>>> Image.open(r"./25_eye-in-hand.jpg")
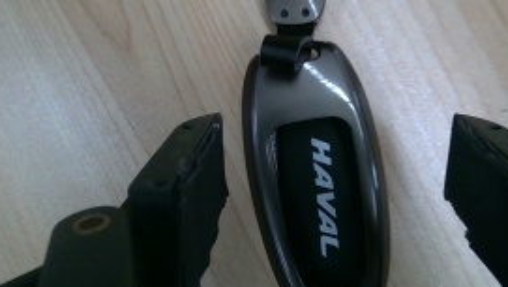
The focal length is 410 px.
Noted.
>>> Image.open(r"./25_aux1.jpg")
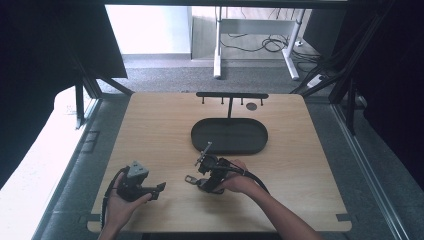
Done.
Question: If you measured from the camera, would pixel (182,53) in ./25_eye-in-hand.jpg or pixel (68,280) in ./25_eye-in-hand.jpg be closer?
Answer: Pixel (68,280) in ./25_eye-in-hand.jpg is nearer the lens.

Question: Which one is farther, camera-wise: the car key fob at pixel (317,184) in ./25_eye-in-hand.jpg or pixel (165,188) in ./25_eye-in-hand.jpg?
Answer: The car key fob at pixel (317,184) in ./25_eye-in-hand.jpg, I'd say.

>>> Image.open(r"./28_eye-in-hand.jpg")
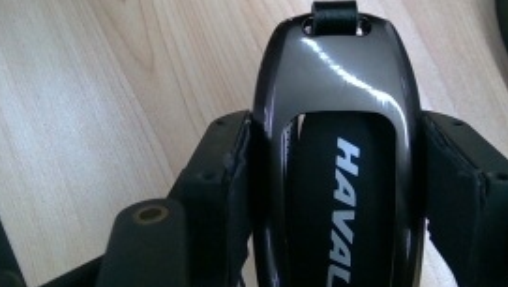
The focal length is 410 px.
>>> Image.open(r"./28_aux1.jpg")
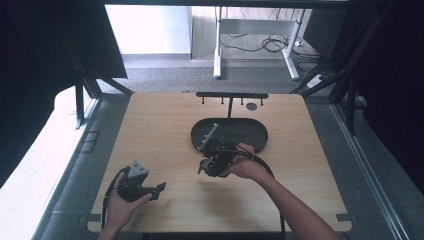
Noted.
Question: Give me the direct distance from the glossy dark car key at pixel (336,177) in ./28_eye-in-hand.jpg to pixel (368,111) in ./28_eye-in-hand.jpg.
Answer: The distance is about 1.6 cm.

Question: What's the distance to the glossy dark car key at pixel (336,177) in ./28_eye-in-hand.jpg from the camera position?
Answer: It's about 8.8 cm away.

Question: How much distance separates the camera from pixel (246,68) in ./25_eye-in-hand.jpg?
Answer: It's 14.0 cm away.

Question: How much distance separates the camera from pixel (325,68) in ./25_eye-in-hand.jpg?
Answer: Close to 11.9 cm.

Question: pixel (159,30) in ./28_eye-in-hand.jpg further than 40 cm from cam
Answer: no

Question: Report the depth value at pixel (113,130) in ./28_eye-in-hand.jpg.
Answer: Approximately 21.3 cm.

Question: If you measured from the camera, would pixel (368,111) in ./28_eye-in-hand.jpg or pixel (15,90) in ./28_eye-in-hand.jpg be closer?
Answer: Pixel (368,111) in ./28_eye-in-hand.jpg is closer to the camera.

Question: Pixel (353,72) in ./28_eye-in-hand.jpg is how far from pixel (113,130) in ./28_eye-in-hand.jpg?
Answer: About 15.5 cm, straight-line.

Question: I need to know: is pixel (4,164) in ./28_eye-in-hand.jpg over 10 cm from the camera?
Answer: yes

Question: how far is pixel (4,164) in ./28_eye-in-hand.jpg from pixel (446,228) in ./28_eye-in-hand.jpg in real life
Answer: It's about 21.5 cm.

